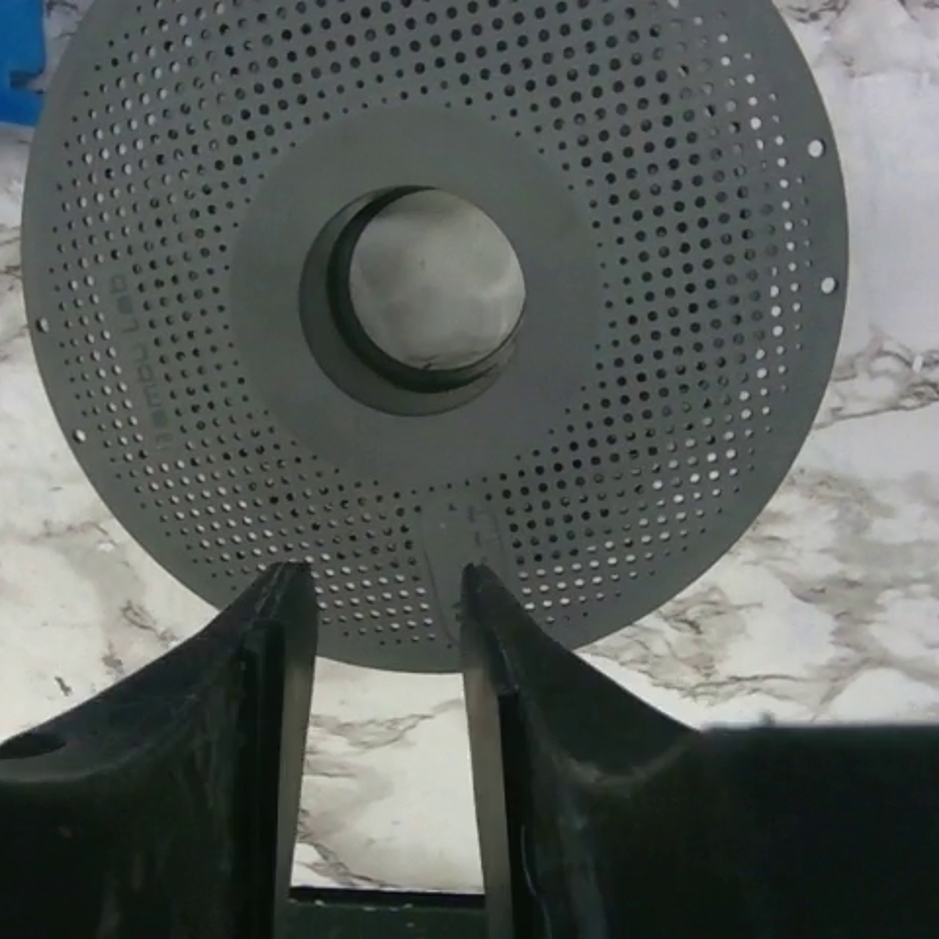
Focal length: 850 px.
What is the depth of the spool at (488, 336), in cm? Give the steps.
True span ≈ 19.7 cm
Edge pixels: (32, 336), (836, 336)
Apparent span = 836 - 32 = 804 px
Depth = focal length · true span / apparent span = 850 · 19.7 / 804 = 20.8 cm
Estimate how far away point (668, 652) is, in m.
0.29
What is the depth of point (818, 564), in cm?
27.8
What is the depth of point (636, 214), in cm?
19.3
